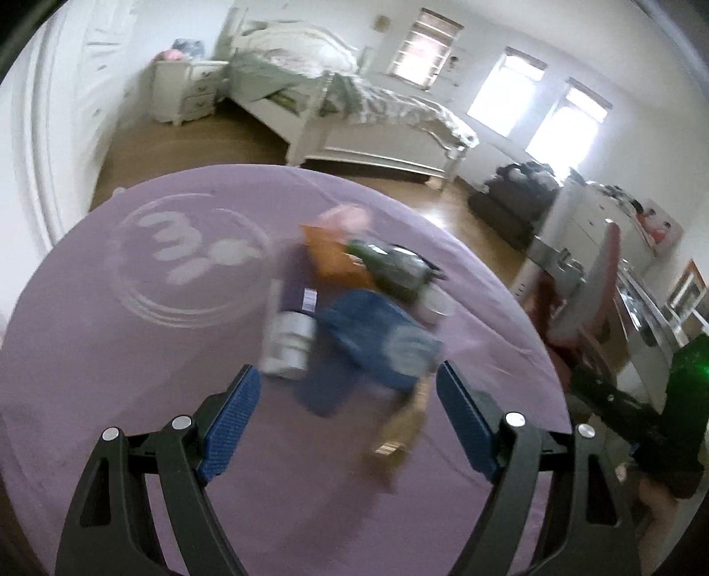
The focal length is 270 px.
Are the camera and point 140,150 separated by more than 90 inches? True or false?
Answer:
false
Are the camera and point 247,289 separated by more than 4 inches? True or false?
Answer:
true
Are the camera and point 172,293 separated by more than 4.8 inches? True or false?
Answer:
true
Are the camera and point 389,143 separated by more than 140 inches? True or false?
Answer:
false
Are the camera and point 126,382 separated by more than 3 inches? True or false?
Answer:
true
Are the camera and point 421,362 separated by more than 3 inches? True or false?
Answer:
true
